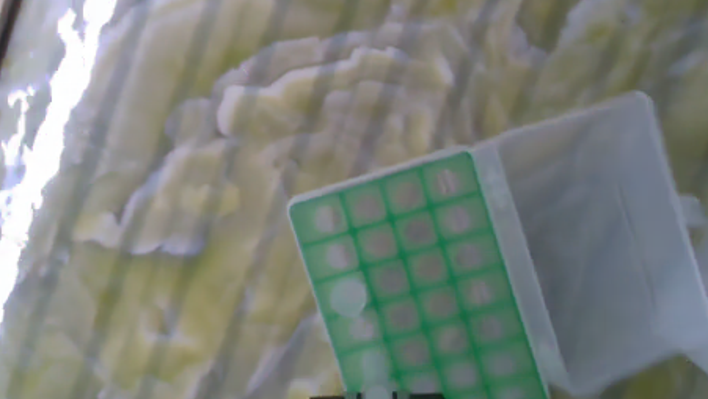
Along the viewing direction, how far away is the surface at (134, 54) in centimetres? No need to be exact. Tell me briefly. Close to 45 cm.
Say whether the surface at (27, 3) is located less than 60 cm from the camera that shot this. Yes.
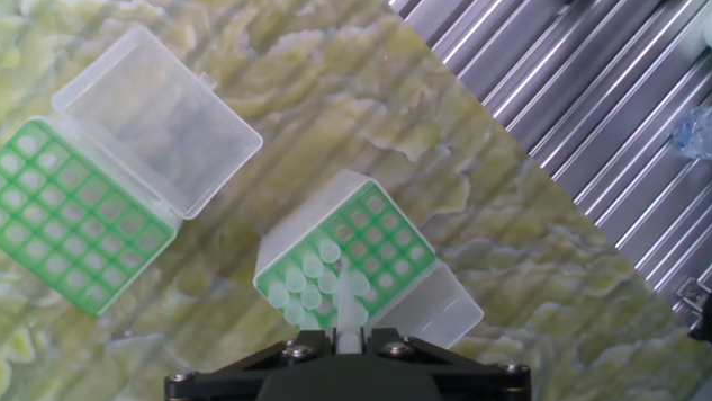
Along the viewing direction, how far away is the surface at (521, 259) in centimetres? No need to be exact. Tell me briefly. Close to 58 cm.
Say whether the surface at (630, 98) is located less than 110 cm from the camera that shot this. Yes.
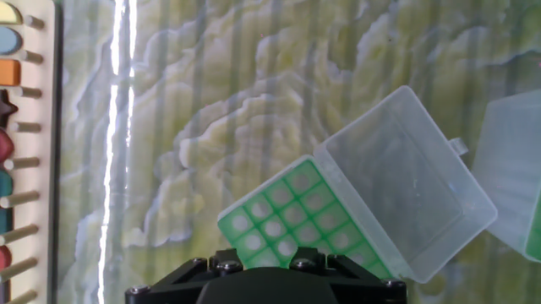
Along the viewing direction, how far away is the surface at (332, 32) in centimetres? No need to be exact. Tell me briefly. Close to 39 cm.
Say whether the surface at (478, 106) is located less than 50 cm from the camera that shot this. Yes.
